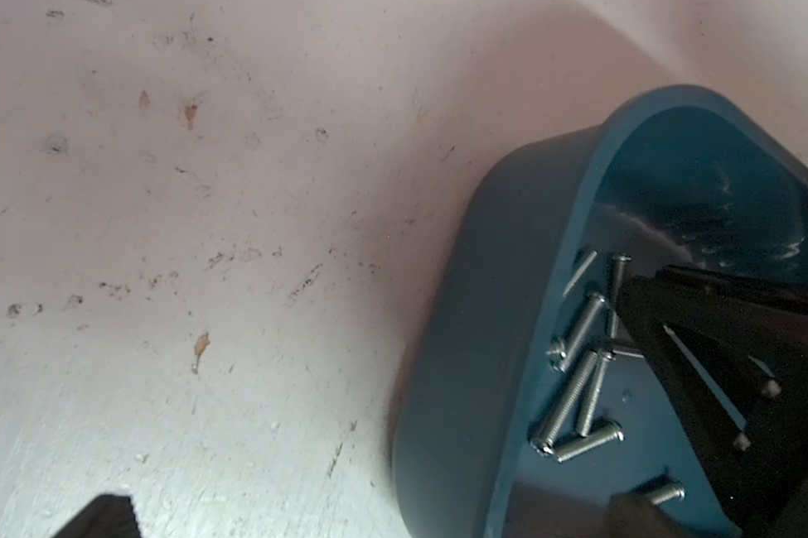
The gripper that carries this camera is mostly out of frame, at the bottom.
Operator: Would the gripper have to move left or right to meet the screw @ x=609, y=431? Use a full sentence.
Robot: Horizontally, the screw @ x=609, y=431 is offset from the gripper to the right.
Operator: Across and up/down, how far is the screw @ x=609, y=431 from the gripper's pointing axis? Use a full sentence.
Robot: The sideways and vertical offset from the gripper's axis to the screw @ x=609, y=431 is 0.101 m to the right and 0.090 m down.
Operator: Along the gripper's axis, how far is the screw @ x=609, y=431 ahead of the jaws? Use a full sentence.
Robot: Measured along the approach axis, the fingertips are short of the screw @ x=609, y=431 by 0.104 m.
